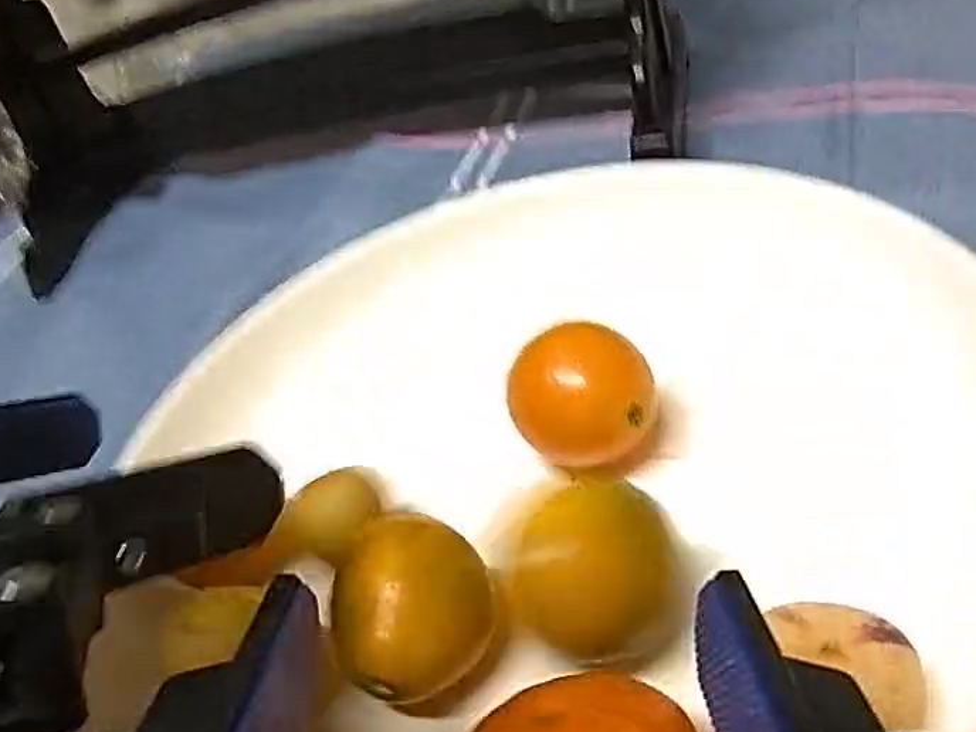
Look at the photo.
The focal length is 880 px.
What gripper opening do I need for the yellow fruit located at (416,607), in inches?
1.4 inches.

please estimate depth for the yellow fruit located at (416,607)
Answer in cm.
17.3 centimeters.

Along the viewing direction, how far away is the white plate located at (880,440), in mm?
207 millimeters.

